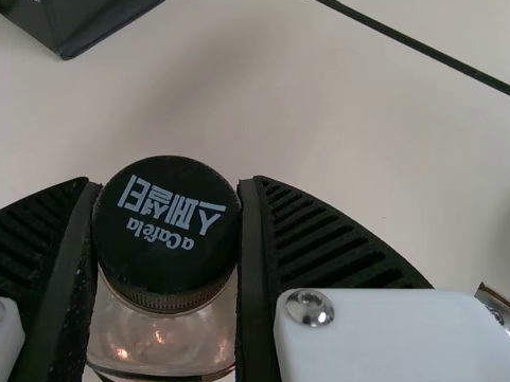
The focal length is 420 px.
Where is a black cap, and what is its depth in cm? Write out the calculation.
Location: (168, 210)
Edge pixels: (166, 157), (166, 312)
Size in the image = 312 - 157 = 155 px
Actual size: about 4.1 cm
Depth = focal length * actual size / size in the image = 420 * 4.1 / 155 = 11.1 cm
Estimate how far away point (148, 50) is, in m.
0.451
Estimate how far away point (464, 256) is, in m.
0.329
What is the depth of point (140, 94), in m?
0.414
